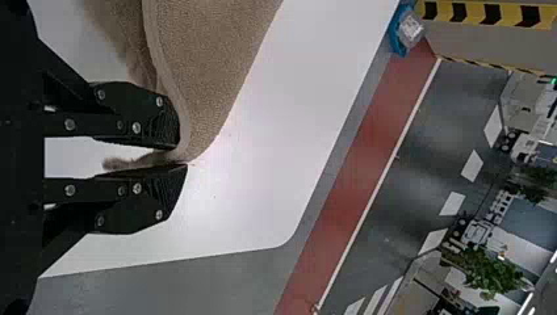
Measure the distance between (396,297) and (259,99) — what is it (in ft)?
22.454

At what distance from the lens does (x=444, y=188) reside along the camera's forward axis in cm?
515.2

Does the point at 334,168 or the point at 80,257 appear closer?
the point at 80,257

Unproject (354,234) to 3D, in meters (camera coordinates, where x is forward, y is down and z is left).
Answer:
(2.985, 0.819, -0.747)

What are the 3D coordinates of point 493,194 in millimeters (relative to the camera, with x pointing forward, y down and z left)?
(10183, 1395, -7586)

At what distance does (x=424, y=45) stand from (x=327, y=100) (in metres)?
2.424

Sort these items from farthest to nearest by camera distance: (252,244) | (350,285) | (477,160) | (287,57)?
1. (477,160)
2. (350,285)
3. (252,244)
4. (287,57)

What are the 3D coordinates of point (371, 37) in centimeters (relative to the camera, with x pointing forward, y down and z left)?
(47.7, -20.0, -14.8)

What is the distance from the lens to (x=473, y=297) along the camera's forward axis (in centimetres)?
788.2

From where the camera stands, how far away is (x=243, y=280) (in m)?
1.925

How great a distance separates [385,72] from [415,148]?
4.817 feet

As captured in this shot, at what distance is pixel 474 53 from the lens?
223.9 cm

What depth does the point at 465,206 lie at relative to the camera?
779.3 centimetres

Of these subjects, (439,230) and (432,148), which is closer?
(432,148)

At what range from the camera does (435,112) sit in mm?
3268

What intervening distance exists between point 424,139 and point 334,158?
1837mm

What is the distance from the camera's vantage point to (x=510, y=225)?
11497mm

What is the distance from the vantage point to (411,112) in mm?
2775

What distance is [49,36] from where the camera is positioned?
0.721ft

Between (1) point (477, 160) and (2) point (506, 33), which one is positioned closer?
(2) point (506, 33)

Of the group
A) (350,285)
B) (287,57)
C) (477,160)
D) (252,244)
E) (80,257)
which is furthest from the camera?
(477,160)

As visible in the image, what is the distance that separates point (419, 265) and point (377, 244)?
3.271 m

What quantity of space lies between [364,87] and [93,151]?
1959mm
